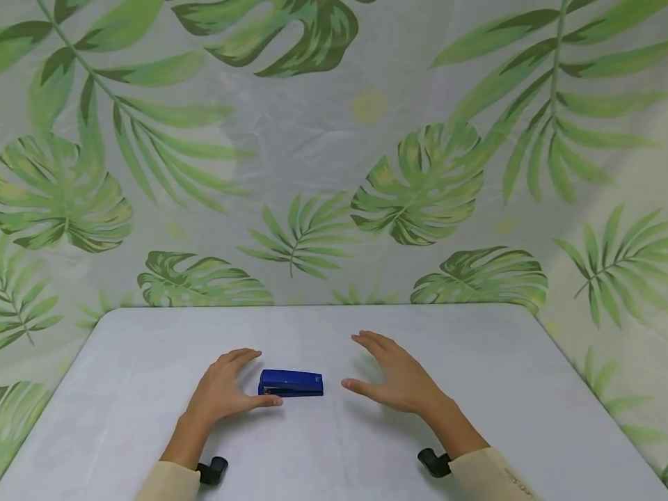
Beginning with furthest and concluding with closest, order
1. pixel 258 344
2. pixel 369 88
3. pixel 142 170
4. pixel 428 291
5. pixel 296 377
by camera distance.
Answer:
pixel 428 291 → pixel 258 344 → pixel 296 377 → pixel 142 170 → pixel 369 88

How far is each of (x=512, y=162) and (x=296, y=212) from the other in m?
0.36

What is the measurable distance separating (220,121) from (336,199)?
23.1cm

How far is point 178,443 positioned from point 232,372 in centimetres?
13.5

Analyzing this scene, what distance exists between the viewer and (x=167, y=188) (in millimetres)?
554

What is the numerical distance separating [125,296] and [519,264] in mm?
872

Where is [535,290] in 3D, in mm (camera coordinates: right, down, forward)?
(443, 99, 813)

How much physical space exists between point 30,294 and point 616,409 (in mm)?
1027

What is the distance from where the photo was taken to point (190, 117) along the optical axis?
47.0 cm

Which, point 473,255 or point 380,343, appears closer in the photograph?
point 380,343

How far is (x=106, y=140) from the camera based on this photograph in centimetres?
48.4

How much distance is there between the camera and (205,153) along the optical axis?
507 millimetres

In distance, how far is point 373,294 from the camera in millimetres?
796

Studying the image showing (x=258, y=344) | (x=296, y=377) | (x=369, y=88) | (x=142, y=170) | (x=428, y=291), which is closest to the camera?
(x=369, y=88)

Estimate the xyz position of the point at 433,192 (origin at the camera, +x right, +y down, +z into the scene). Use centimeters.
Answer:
(17.0, -11.1, 61.2)

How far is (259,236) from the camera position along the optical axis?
625 mm

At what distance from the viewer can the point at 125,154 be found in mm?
510

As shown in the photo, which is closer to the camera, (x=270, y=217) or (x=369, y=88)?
(x=369, y=88)

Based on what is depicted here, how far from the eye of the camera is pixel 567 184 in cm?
62.8

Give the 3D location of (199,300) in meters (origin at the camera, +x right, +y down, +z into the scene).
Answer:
(-0.312, 0.130, 0.748)

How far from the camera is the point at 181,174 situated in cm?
53.3

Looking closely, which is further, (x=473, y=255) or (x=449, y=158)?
(x=473, y=255)

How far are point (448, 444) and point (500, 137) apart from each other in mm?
491
